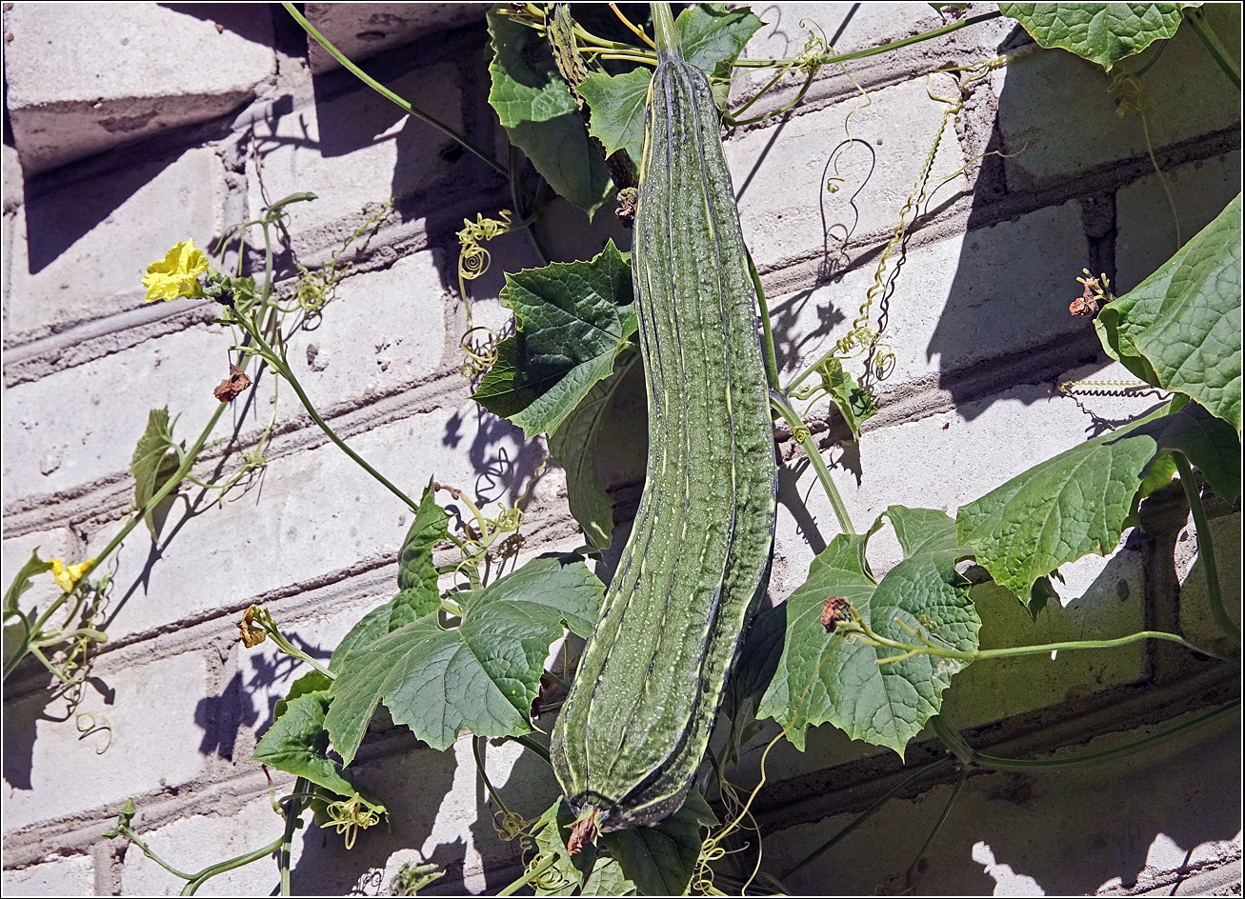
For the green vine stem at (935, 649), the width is 0.003 m.
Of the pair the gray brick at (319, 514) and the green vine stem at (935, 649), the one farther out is the gray brick.
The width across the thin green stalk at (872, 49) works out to 0.004 m.
